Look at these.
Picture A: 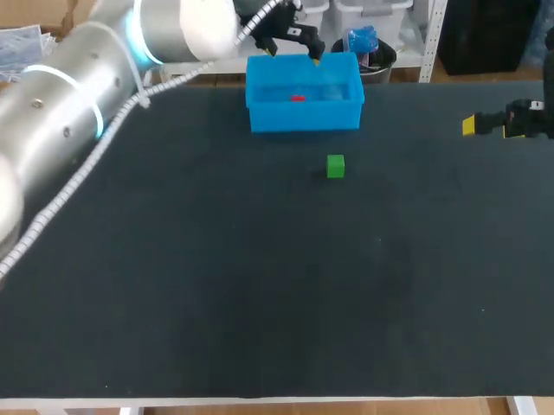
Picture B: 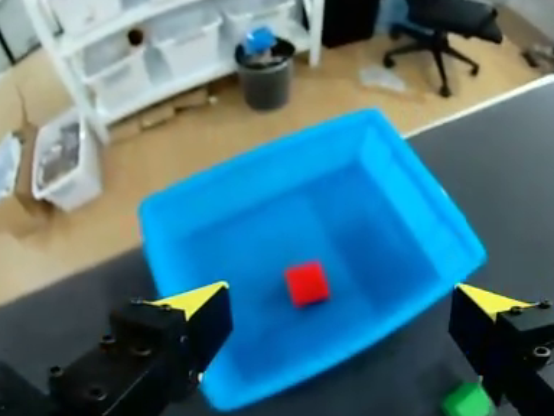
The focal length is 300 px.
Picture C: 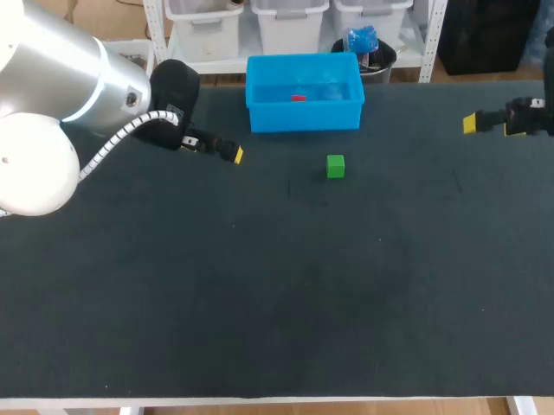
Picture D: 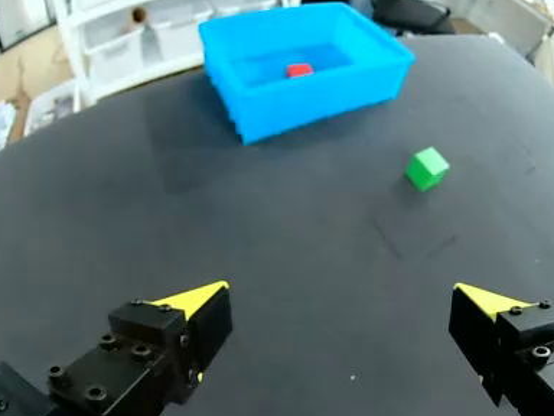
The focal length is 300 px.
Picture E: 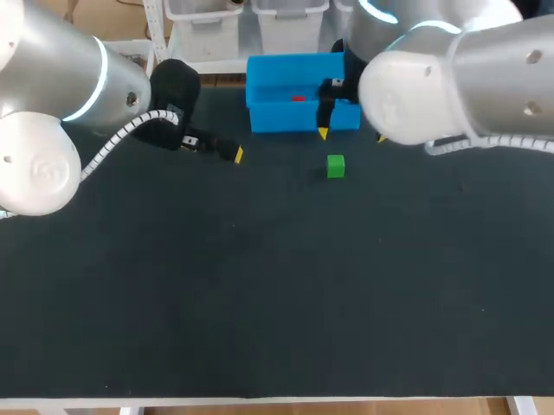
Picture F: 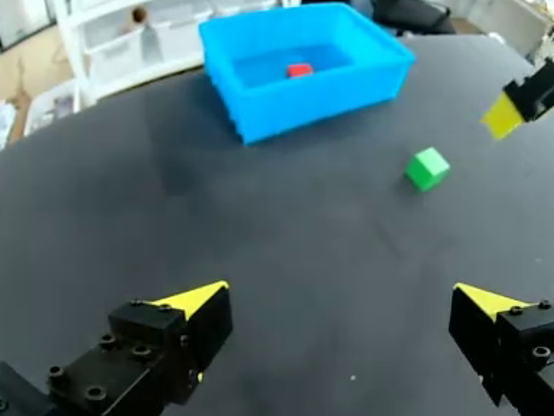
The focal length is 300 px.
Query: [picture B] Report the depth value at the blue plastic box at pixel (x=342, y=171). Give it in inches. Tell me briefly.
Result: I'd estimate 12.2 inches.
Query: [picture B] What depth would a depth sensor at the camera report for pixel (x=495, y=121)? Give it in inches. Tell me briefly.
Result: Its depth is about 13.1 inches.
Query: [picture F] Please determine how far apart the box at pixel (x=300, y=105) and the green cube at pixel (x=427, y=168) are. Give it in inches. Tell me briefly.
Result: It comes to 5.8 inches.
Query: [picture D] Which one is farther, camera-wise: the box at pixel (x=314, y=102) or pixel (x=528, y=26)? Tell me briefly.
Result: Pixel (x=528, y=26), I'd say.
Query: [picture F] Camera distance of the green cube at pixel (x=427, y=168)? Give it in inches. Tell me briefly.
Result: That's 10.9 inches.
